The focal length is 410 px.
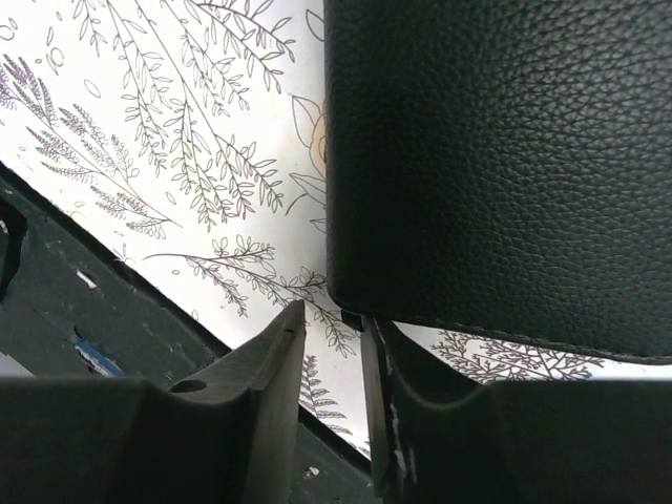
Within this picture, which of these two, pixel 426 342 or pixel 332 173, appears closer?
pixel 332 173

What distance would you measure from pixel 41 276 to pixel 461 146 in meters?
0.221

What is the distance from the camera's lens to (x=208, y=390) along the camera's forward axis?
0.071 metres

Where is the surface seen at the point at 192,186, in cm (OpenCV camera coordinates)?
(-5.4, -2.6, 15.3)

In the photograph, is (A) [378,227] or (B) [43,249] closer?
(A) [378,227]

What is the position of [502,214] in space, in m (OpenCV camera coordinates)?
(0.040, -0.010, 0.098)

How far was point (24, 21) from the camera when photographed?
0.146 metres

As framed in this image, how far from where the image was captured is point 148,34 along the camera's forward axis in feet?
0.438

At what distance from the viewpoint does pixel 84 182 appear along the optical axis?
0.170 meters

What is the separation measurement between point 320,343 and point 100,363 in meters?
0.137

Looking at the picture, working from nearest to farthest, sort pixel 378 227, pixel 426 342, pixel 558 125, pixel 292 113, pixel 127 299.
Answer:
pixel 558 125, pixel 378 227, pixel 292 113, pixel 426 342, pixel 127 299

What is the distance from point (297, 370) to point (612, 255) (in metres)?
0.084

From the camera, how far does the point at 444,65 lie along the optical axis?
0.291 feet

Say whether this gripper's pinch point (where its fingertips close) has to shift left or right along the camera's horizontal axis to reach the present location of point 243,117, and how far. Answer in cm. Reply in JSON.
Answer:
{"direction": "left", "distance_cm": 2.9}

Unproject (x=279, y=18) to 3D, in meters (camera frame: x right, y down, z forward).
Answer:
(-0.016, -0.069, 0.119)

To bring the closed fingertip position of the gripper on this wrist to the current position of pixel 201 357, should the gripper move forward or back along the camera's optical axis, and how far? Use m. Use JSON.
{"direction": "forward", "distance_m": 0.051}

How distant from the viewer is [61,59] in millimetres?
148

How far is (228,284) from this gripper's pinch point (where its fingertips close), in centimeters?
4.8

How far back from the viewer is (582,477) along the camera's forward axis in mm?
30

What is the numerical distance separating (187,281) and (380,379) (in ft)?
0.385

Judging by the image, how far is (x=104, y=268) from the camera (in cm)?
19.7

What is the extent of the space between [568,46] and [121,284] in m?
0.197

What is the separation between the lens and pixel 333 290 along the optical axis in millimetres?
125

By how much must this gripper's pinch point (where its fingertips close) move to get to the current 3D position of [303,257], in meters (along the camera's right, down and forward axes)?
(-0.010, -0.019, 0.002)

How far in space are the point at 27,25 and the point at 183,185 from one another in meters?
0.078

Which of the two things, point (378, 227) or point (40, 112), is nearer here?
point (378, 227)

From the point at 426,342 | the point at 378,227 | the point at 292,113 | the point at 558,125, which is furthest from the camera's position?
the point at 426,342
